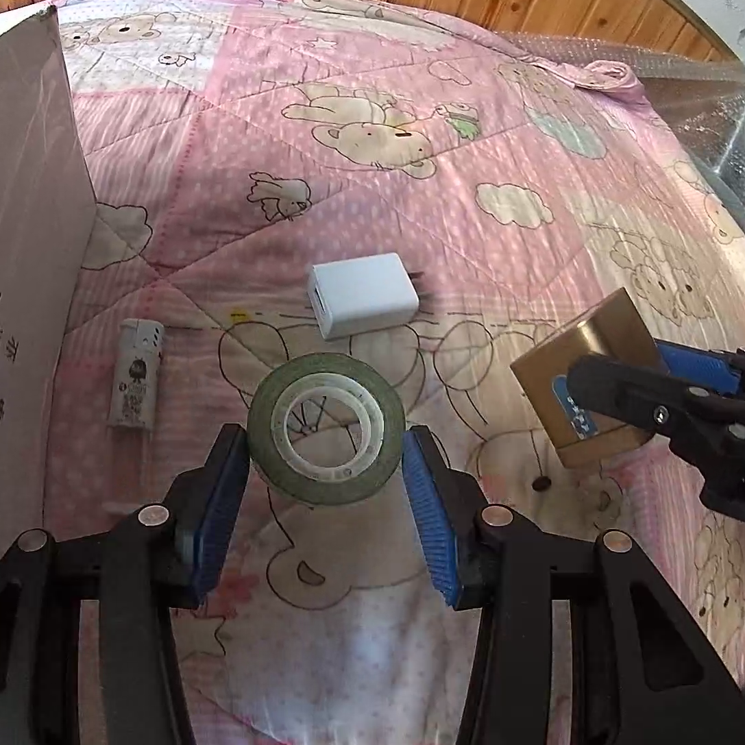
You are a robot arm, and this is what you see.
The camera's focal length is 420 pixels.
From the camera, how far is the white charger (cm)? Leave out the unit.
18.1
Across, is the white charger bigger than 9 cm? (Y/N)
N.
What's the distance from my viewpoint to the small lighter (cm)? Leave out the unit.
15.7
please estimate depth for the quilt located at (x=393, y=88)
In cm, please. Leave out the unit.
31.7
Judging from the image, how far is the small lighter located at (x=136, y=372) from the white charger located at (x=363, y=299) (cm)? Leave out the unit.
10.0
